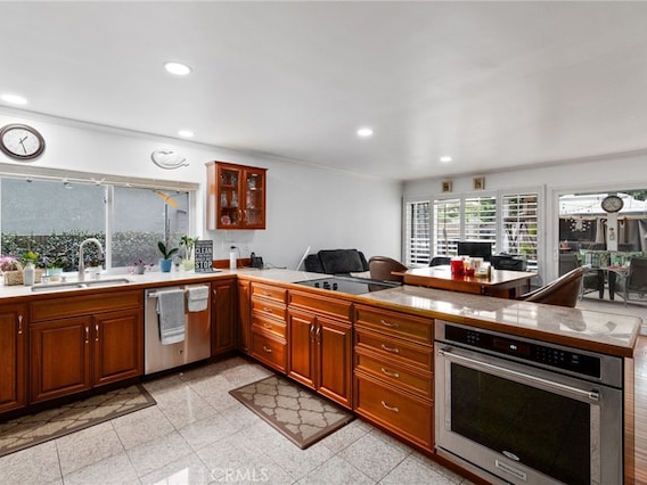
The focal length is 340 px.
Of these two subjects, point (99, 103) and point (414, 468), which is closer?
point (414, 468)

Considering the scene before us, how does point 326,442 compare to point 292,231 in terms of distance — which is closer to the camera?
point 326,442

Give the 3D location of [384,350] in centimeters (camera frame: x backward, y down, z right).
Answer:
(-218, 69, 39)

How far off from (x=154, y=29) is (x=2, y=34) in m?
0.83

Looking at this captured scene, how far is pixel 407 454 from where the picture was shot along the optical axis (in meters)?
2.06

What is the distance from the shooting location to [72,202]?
3.30 metres

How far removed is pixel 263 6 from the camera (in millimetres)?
1572

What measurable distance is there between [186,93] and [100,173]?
145 cm

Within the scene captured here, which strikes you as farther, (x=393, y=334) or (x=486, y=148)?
(x=486, y=148)

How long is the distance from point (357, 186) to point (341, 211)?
0.63 m

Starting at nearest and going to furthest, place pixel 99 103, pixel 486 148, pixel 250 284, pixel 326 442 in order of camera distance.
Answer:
pixel 326 442 → pixel 99 103 → pixel 250 284 → pixel 486 148

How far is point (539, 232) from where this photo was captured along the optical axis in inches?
213

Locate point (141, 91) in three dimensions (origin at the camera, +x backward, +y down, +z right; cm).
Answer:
(-252, -113, -137)

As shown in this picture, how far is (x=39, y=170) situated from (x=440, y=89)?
350cm

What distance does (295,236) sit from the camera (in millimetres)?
5039

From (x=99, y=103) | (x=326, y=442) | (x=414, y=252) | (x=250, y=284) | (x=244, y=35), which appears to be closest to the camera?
(x=244, y=35)

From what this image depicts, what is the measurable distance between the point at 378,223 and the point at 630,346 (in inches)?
209

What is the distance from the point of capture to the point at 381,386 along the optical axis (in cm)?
221

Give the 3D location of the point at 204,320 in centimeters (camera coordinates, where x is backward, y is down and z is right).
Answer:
(-334, 77, -118)

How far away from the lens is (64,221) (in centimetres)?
326

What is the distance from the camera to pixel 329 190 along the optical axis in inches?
219

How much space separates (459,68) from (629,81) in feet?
4.15

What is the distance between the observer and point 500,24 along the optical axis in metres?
1.73
